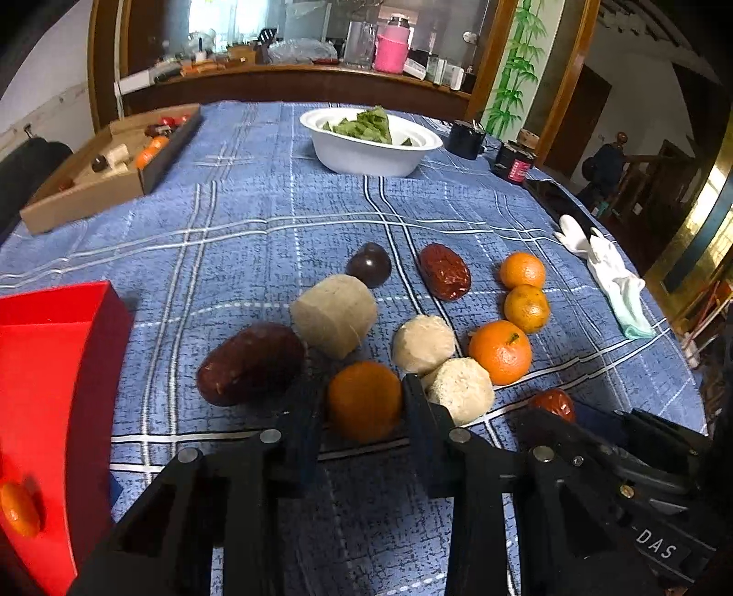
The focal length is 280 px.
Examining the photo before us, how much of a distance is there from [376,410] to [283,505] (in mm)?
59

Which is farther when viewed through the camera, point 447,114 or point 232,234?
point 447,114

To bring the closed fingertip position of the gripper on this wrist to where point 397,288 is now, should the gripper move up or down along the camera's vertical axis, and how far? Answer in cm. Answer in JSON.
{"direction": "up", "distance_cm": 4.8}

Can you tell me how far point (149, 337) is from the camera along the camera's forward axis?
12.7 cm

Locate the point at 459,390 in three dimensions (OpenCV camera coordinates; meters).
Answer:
(0.042, 0.036, 0.117)

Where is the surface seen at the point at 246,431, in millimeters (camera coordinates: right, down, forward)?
(-53, 55, 110)

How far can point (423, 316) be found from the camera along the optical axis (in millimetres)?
148

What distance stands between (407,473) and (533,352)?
0.389ft

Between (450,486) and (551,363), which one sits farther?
(551,363)

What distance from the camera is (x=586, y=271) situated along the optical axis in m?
0.250

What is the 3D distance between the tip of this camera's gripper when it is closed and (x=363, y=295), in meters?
0.042

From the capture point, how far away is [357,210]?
227mm

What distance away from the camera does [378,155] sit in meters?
0.226

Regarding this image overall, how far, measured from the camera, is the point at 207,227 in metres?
0.189

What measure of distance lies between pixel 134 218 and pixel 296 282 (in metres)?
0.180

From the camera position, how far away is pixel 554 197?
1.098 ft

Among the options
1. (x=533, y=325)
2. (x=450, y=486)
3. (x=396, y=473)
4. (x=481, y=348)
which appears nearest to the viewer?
(x=450, y=486)

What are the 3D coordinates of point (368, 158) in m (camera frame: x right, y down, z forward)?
(0.003, -0.136, 0.231)

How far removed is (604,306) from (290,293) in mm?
296

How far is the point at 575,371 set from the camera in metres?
0.160

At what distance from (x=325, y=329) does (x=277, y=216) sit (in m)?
0.125

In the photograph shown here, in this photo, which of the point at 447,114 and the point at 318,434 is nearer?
the point at 318,434

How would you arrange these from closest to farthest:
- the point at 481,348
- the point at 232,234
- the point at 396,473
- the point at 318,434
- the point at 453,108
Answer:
the point at 318,434 → the point at 396,473 → the point at 481,348 → the point at 232,234 → the point at 453,108

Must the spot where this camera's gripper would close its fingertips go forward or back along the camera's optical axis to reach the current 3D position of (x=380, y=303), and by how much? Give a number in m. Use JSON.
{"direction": "forward", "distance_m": 0.040}

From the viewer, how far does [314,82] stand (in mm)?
550

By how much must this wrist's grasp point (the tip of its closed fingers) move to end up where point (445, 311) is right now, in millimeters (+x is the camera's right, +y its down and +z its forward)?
(51, -33, 45)

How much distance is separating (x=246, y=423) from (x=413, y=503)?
3.29 inches
